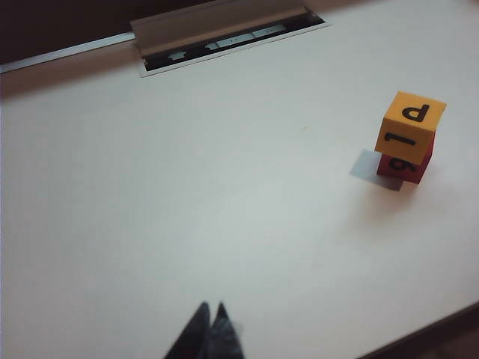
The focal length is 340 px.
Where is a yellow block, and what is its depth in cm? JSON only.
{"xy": [413, 115], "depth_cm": 35.2}
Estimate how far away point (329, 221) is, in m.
0.396
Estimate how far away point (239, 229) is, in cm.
39.8
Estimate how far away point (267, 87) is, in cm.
58.1
